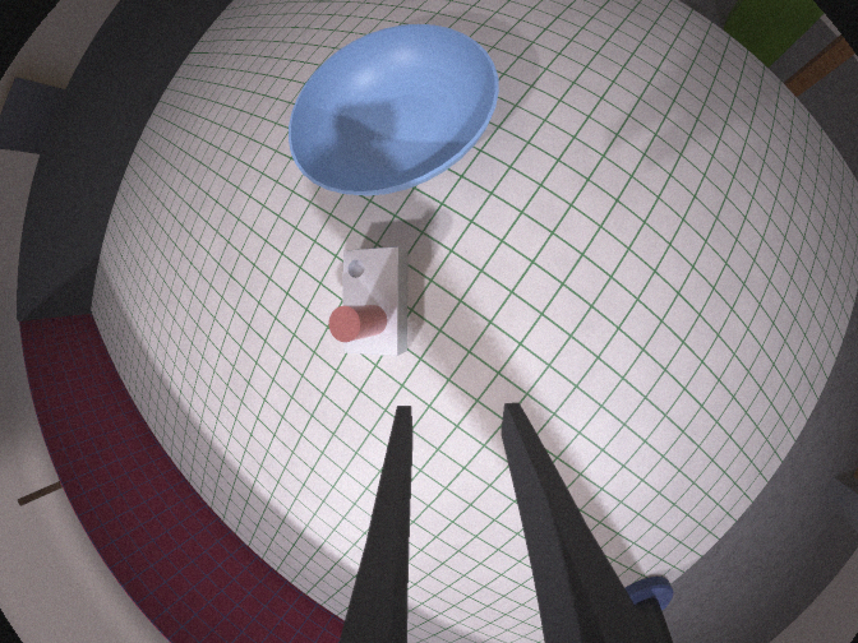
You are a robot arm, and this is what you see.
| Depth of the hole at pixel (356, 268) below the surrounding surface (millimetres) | 9 |
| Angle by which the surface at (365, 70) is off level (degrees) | 50 |
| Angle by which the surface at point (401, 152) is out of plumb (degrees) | 89 |
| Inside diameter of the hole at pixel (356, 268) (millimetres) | 16 |
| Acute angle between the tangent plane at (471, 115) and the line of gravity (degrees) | 47 |
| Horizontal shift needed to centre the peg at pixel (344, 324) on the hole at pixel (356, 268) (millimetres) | 48 |
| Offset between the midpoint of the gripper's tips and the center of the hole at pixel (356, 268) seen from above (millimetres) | 135 |
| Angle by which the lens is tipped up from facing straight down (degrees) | 14 |
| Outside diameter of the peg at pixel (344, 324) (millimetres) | 26 |
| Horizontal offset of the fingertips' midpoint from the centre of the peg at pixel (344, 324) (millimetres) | 100 |
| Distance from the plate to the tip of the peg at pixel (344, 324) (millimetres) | 52 |
